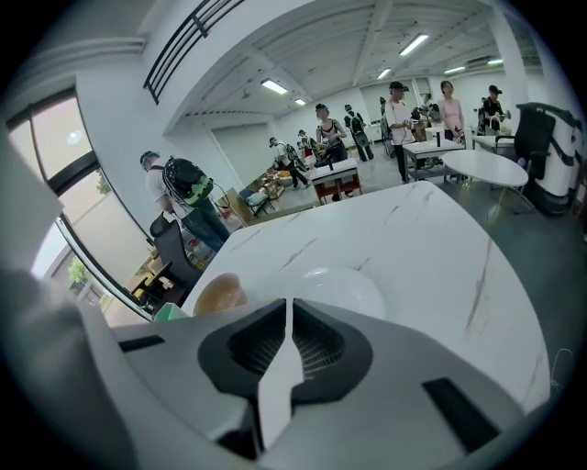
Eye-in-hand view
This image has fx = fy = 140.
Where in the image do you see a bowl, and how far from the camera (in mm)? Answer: (219, 294), 265mm
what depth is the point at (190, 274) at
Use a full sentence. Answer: The estimated depth of the point at (190, 274) from the camera is 1058mm.
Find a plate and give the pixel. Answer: (343, 290)
